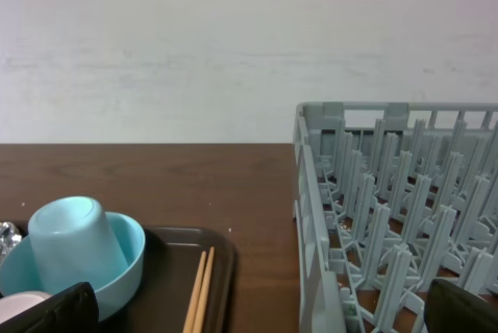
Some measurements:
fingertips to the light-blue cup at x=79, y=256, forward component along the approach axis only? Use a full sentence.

Only counting the approach direction, the light-blue cup at x=79, y=256 is forward of the fingertip plane by 15 centimeters.

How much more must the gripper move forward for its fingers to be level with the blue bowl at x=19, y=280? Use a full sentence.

For the fingertips to be even with the blue bowl at x=19, y=280, the arm must advance 15 centimeters.

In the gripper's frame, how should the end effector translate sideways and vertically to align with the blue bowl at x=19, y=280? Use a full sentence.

Aligning the claw with the blue bowl at x=19, y=280 in the tool frame takes 20 centimeters to the left and 12 centimeters down.

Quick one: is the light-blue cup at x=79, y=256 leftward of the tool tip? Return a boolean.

True

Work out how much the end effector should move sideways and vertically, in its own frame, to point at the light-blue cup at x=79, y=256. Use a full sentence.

The sideways and vertical offset from the gripper's axis to the light-blue cup at x=79, y=256 is 14 centimeters to the left and 9 centimeters down.

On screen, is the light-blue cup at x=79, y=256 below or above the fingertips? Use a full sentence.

The light-blue cup at x=79, y=256 appears above the fingertips in the photo.

